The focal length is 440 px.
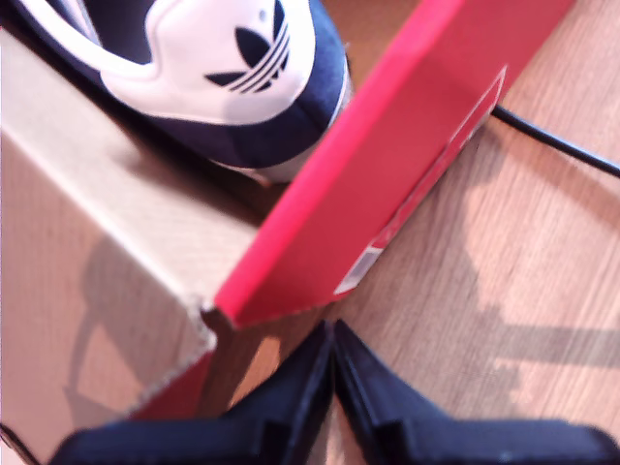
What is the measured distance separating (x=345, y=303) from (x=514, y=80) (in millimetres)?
114

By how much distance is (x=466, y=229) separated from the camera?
0.179 m

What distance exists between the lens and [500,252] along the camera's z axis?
175 millimetres

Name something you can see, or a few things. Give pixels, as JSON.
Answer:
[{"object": "box wall", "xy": [387, 165]}]

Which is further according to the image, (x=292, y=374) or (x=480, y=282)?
(x=480, y=282)

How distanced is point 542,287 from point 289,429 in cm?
13.3

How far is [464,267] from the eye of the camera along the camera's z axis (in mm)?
178

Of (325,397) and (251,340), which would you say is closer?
(325,397)

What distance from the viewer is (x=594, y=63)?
17.0 centimetres

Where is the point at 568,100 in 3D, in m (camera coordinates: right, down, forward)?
(0.096, -0.055, 0.172)

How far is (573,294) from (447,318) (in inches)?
1.86

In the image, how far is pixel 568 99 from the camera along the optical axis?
0.563 ft

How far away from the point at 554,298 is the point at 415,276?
0.052 m

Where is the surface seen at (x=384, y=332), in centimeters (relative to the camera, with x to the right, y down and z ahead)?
(2.7, 3.9, 18.5)

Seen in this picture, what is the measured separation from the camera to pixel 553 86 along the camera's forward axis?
6.83 inches

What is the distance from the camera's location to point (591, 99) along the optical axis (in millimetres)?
169

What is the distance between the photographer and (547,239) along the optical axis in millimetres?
170

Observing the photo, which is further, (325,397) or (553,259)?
(553,259)
